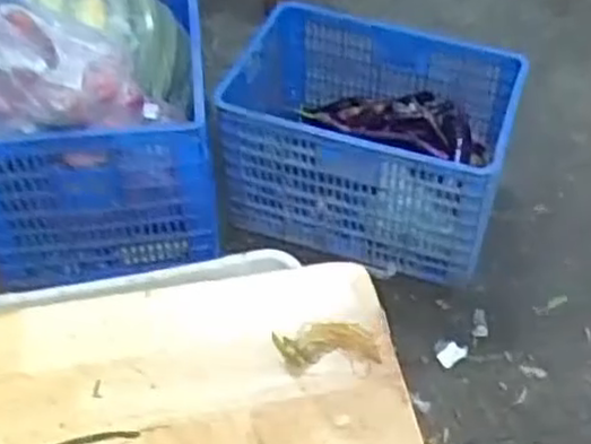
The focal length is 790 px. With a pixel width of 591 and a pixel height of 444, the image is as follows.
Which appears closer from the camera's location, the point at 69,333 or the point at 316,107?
the point at 69,333

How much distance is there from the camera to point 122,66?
156.3cm

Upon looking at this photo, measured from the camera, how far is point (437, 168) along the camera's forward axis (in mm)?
1502

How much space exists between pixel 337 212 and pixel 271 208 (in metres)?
0.159

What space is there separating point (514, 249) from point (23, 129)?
1059mm

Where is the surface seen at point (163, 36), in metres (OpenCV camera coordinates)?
(-0.295, -0.421, 1.859)

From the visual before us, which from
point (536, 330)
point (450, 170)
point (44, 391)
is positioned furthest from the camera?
point (536, 330)

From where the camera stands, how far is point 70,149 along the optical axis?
60.06 inches

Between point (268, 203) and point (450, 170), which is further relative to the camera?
point (268, 203)

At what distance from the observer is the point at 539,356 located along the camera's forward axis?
1.615 metres

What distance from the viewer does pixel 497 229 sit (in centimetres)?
179.9

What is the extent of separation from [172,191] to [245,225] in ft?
0.762

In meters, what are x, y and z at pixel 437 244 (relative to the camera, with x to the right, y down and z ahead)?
(0.304, 0.048, 1.662)

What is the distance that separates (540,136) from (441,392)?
0.780m

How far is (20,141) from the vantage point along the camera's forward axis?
1.508 m

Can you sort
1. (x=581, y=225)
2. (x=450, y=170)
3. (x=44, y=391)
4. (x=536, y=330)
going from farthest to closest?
1. (x=581, y=225)
2. (x=536, y=330)
3. (x=450, y=170)
4. (x=44, y=391)

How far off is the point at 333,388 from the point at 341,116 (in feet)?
4.311

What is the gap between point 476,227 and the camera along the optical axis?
1.591 meters

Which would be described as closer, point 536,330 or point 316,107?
point 536,330

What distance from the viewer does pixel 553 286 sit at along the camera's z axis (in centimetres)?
174.0

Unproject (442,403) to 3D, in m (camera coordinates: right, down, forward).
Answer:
(0.288, 0.356, 1.524)

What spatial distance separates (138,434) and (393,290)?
3.566 ft

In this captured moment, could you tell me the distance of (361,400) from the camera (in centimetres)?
70.9
